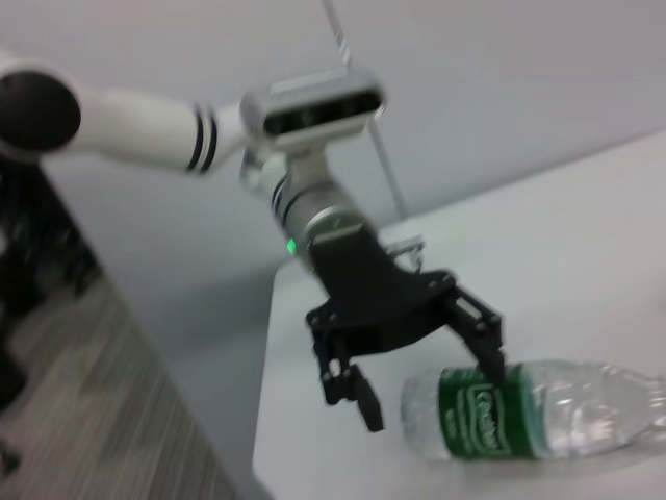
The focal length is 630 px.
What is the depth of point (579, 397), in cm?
37.9
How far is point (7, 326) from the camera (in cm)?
315.1
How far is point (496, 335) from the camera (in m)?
0.37
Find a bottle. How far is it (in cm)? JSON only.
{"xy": [520, 420], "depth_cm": 38.2}
